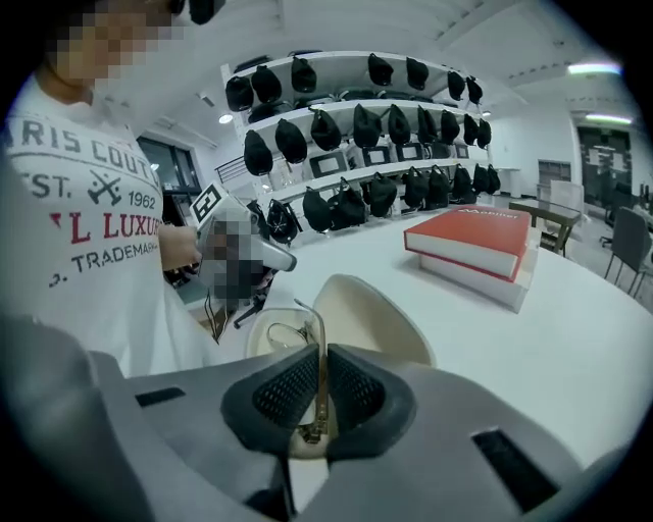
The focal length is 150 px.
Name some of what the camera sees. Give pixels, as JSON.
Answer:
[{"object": "glasses", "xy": [322, 341]}, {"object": "lenses", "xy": [277, 331]}, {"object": "case lid", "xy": [366, 312]}]

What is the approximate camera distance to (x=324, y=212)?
779 mm

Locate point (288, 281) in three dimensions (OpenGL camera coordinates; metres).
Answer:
(-0.092, -0.040, -0.356)

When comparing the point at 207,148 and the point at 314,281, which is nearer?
the point at 314,281

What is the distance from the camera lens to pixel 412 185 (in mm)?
790

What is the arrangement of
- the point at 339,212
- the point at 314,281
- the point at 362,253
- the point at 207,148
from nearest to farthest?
1. the point at 314,281
2. the point at 362,253
3. the point at 339,212
4. the point at 207,148

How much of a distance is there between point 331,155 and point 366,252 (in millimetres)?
833

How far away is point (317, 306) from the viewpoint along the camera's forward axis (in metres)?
0.198

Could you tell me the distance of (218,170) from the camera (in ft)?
13.693

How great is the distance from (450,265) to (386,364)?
0.193m

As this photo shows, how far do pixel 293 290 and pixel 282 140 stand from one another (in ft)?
2.455

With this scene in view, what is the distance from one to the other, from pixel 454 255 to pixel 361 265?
0.187 metres

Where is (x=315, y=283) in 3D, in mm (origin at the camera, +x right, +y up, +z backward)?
(-23, -39, -313)

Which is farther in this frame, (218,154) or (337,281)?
(218,154)

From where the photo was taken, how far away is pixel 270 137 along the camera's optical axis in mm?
731

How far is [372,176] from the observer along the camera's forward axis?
0.834 metres

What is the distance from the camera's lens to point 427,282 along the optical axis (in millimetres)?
213

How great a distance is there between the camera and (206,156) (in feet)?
11.510
